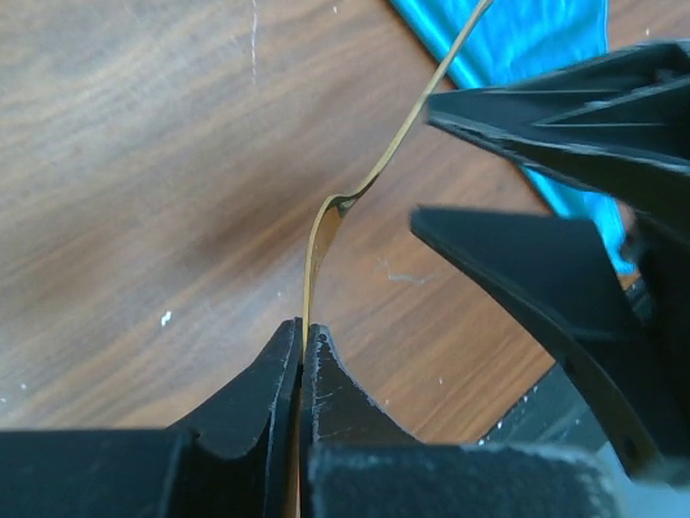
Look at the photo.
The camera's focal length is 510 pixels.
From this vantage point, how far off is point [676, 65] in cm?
15.4
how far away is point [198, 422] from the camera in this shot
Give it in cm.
7.5
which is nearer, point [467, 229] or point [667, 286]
point [667, 286]
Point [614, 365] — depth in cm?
16.1
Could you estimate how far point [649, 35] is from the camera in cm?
47.1
